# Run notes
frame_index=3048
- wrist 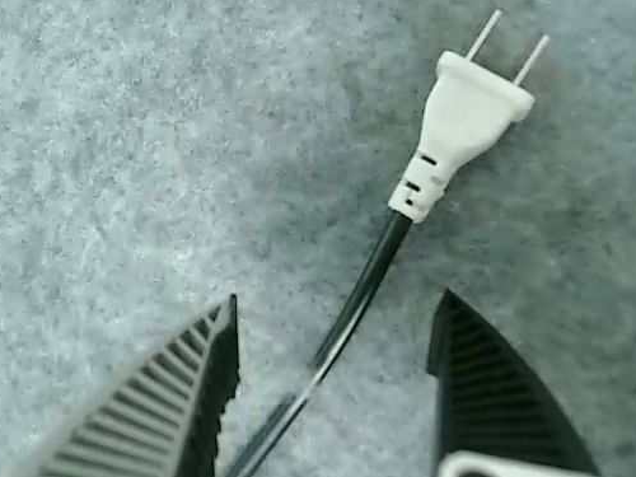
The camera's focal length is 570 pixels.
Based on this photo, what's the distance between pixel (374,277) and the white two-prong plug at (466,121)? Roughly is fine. ~44 millimeters
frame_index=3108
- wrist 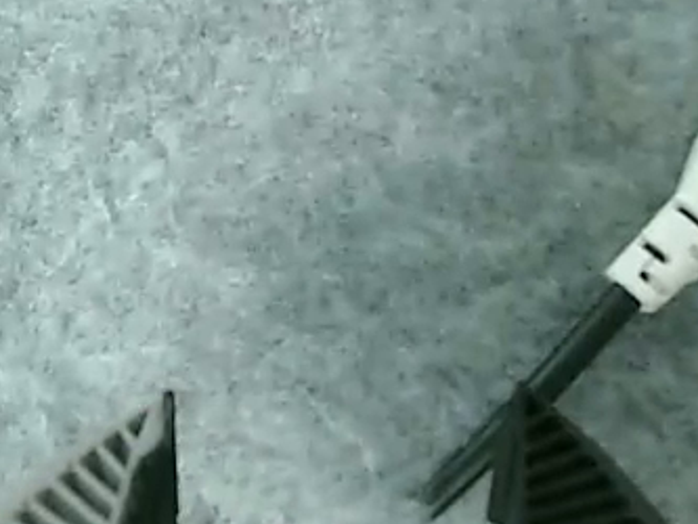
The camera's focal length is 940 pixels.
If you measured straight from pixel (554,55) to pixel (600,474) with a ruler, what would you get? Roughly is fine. It comes to 78 millimeters.
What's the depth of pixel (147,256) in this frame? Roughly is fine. Maybe 162 millimeters.
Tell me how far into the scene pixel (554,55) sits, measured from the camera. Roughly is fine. It's 158 millimeters away.
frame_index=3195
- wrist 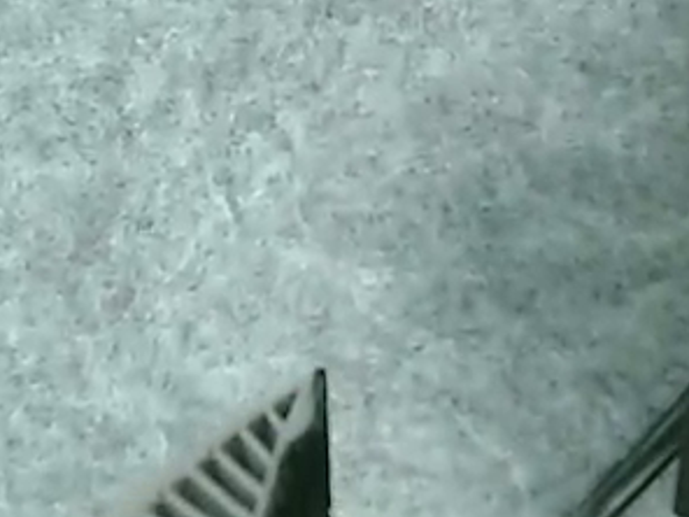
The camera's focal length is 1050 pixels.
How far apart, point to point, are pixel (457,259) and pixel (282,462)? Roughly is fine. About 61 millimeters, straight-line.
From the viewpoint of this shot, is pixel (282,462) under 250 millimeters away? Yes
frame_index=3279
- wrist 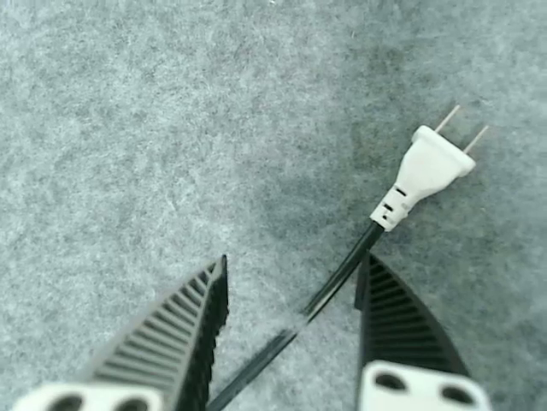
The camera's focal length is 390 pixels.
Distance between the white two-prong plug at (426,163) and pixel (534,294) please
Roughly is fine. The distance is about 63 millimeters.
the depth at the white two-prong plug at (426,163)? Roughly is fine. Looks like 140 millimeters.
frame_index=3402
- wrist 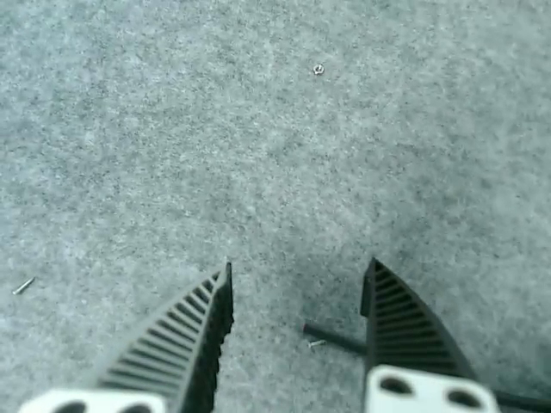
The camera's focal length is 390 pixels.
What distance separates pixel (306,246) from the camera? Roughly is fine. It's roughly 183 millimeters from the lens.
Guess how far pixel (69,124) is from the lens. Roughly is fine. The camera is 188 millimeters from pixel (69,124).
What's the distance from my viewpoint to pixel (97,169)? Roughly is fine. Approximately 184 millimeters.
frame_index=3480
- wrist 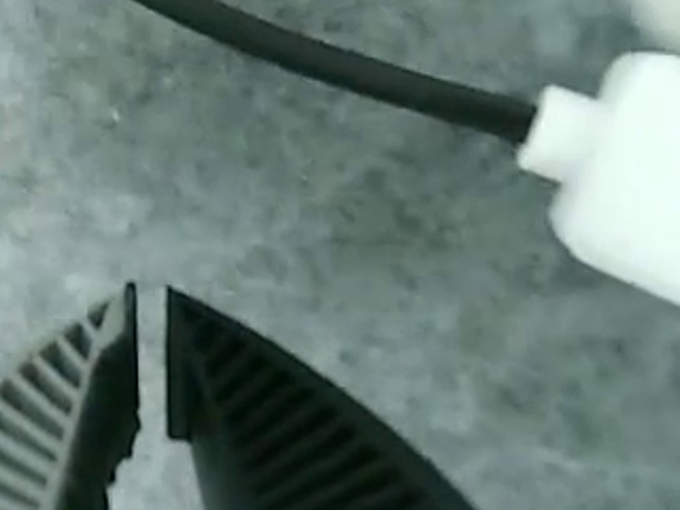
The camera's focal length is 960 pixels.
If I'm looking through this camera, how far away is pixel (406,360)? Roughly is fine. About 149 millimeters.
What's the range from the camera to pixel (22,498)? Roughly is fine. About 90 millimeters from the camera.
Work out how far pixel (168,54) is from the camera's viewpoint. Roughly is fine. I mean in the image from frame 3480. Somewhere near 146 millimeters.
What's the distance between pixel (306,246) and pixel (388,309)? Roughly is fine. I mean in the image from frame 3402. approx 86 millimeters
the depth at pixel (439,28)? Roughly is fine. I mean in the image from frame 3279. Pixel (439,28) sits about 155 millimeters away.
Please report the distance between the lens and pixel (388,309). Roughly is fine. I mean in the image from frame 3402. About 98 millimeters.
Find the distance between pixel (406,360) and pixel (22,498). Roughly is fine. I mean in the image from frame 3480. ~71 millimeters
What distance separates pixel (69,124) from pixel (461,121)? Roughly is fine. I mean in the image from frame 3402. 195 millimeters or so.
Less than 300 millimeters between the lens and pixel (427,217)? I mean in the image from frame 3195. Yes
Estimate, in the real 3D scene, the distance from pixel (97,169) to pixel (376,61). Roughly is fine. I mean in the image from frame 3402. About 150 millimeters, straight-line.
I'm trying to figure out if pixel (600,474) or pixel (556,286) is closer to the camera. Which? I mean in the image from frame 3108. Pixel (600,474), I think.
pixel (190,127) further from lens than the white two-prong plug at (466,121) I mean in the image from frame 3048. Yes
